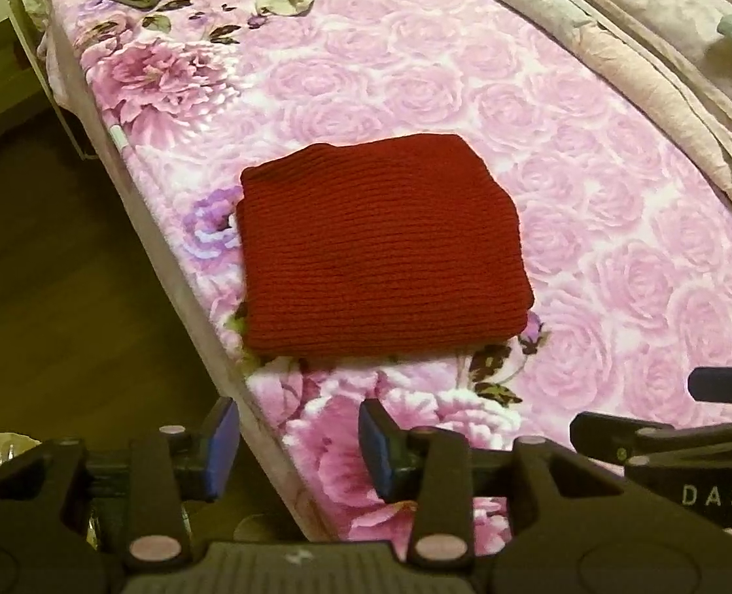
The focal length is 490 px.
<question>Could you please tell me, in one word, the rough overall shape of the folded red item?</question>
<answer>Rectangular</answer>
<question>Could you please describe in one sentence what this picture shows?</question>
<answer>A folded red ribbed knit item lies on a pink floral bedspread, with black gripper jaws visible along the bottom of the view.</answer>
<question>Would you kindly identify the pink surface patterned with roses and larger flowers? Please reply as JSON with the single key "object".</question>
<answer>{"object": "bedspread"}</answer>
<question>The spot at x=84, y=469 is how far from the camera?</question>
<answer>Close to 8 cm.</answer>
